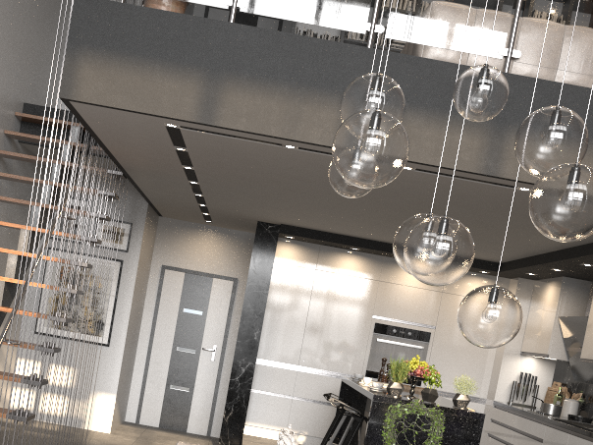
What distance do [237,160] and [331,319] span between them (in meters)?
4.04

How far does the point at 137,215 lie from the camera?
9.78 metres

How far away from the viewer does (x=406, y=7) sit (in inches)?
216

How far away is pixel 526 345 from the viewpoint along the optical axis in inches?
375

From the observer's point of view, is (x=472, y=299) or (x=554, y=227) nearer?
(x=554, y=227)

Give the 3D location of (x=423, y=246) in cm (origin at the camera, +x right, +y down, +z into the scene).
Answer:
(42, 8, 291)

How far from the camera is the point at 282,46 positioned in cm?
533

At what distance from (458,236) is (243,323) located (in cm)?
677

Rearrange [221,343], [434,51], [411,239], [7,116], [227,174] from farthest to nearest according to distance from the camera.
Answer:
[221,343] > [7,116] > [227,174] > [434,51] > [411,239]

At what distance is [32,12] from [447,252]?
6.69m

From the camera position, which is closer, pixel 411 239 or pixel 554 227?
pixel 554 227

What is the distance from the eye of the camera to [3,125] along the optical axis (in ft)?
26.3

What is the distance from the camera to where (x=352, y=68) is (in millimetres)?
5340

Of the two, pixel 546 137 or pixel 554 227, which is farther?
pixel 546 137

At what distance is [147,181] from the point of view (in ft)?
26.4

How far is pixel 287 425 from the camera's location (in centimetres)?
972

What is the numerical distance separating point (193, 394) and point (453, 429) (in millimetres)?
4796

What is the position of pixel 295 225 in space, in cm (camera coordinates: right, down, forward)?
(-2, 4, 945)

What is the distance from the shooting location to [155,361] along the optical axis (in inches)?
423

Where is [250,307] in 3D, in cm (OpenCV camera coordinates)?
(-50, 94, 953)

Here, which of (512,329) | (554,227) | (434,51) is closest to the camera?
(554,227)

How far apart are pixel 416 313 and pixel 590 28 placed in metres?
4.95

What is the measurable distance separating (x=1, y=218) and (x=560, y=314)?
563 cm
